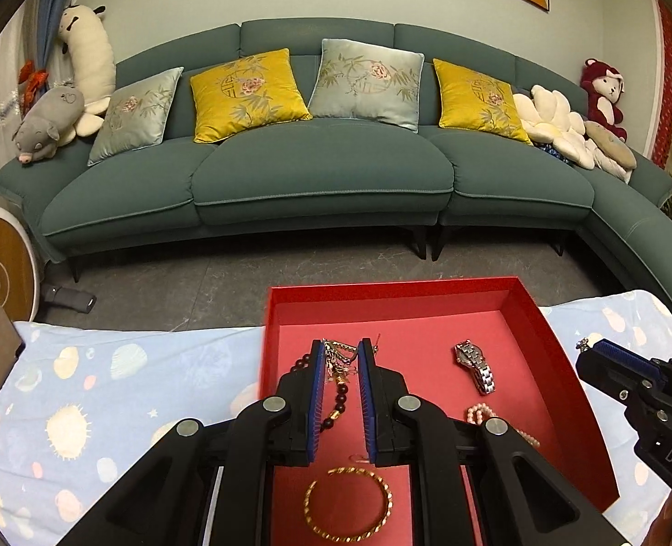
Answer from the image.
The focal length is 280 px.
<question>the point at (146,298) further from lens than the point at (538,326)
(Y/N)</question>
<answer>Y</answer>
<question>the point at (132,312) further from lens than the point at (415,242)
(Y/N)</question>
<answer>N</answer>
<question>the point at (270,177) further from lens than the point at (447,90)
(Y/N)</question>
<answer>N</answer>
